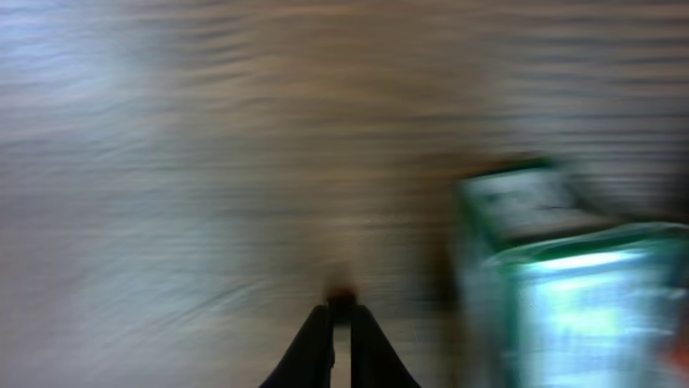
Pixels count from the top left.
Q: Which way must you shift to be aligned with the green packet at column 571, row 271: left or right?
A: right
